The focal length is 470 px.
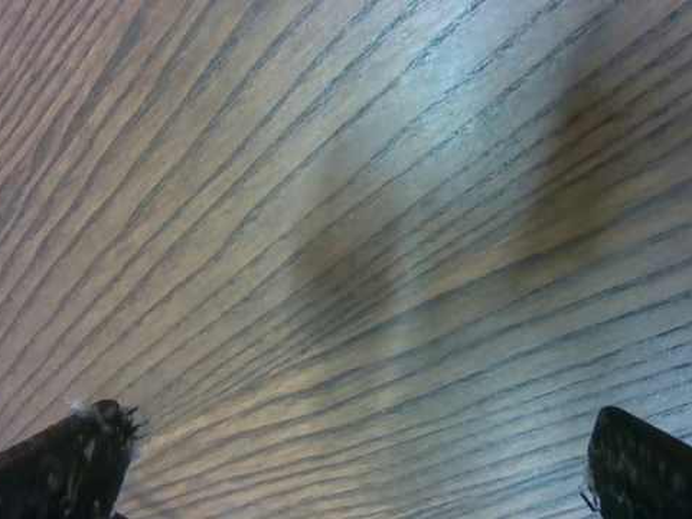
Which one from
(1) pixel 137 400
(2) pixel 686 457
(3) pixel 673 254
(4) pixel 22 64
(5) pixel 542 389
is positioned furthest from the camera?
(1) pixel 137 400

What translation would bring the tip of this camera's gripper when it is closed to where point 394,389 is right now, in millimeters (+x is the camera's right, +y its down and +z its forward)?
(12, 9, 62)

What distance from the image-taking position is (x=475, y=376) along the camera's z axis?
0.145 meters

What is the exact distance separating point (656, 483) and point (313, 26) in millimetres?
128

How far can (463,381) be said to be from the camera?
14.6cm

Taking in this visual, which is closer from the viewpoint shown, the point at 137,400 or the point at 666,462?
the point at 666,462

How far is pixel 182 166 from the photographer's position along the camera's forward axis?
15.6cm

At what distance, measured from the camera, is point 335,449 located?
0.571 feet

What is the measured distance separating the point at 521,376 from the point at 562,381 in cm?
1.2

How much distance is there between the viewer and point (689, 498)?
2.65 inches

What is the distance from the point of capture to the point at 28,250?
0.641 ft

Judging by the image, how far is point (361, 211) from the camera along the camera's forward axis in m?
0.140

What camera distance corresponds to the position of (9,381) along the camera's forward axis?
23.0cm

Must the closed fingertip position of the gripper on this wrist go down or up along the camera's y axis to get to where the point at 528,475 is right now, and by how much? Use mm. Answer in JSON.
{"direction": "down", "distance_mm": 36}

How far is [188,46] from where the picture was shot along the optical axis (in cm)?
14.2

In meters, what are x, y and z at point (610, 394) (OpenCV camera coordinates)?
(0.077, 0.039, 0.132)

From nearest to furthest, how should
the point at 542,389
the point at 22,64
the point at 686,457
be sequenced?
the point at 686,457 → the point at 542,389 → the point at 22,64

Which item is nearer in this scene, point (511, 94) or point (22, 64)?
point (511, 94)

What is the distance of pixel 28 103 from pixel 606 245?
196 mm

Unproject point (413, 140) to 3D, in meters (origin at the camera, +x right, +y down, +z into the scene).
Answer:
(0.019, -0.033, 0.128)

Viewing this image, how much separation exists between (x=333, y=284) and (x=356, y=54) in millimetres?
69

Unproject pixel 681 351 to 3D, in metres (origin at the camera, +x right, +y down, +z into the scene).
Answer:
(0.090, 0.025, 0.121)

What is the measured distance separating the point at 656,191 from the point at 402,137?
6.5 centimetres

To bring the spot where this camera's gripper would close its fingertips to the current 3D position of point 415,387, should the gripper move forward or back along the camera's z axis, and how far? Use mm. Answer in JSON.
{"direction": "forward", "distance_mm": 58}

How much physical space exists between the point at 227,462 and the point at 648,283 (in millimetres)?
169

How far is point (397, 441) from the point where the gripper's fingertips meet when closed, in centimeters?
7.6
